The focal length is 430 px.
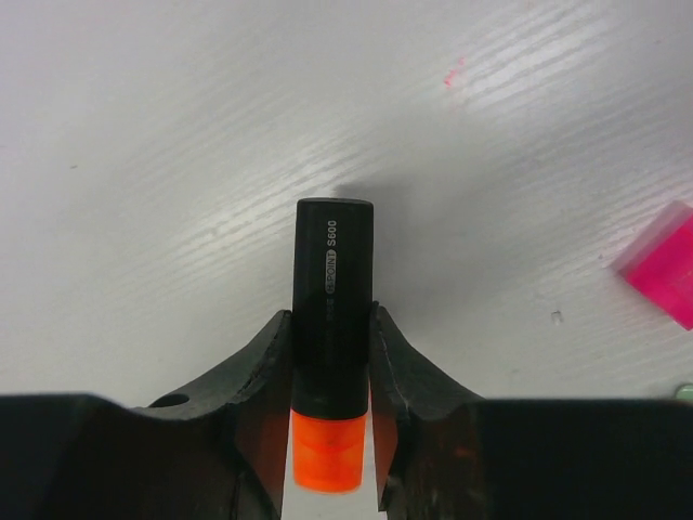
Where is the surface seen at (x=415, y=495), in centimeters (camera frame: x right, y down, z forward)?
(0.9, 3.2, 5.8)

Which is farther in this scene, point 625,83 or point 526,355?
point 526,355

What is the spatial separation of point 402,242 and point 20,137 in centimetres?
16.2

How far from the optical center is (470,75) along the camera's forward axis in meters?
0.136

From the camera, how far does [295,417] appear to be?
0.485ft

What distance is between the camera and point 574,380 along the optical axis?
0.158 metres

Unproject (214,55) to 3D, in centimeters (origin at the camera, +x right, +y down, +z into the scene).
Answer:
(-4.7, -7.3, 15.0)

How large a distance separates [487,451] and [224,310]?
160mm

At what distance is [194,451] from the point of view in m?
0.050

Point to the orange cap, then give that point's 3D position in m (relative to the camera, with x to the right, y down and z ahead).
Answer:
(327, 450), at (-0.007, 0.064, 0.146)

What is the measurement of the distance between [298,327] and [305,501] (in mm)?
110

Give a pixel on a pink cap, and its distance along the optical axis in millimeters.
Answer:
[661, 265], 133 millimeters

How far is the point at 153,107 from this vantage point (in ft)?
0.524

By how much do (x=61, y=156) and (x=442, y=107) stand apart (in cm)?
15.2

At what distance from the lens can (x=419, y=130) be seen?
0.144 m

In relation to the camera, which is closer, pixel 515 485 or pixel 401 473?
pixel 515 485

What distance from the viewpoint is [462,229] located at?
151mm

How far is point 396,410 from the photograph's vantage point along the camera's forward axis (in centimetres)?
6.5

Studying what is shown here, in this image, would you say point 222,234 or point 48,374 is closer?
point 222,234

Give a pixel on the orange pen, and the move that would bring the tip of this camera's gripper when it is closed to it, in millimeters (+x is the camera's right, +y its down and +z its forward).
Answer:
(334, 271), offset (1, -17, -18)
